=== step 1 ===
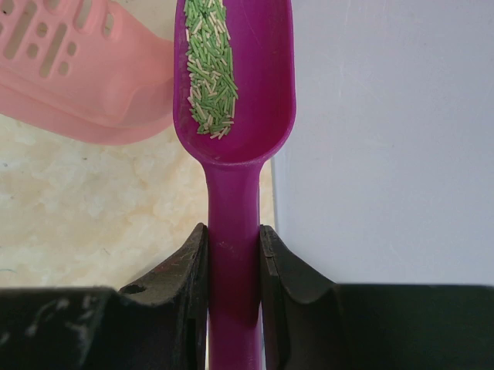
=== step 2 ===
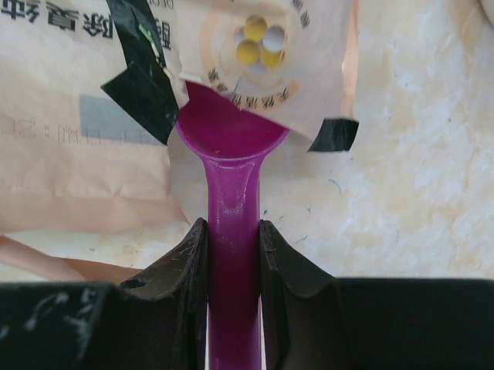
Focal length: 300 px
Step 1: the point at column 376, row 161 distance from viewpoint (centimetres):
38
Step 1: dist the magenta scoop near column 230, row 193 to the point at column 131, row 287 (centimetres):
6
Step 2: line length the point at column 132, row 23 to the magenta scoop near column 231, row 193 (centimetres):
8
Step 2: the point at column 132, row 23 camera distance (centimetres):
12
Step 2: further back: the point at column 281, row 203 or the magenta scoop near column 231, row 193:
point at column 281, row 203
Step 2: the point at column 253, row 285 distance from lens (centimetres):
13
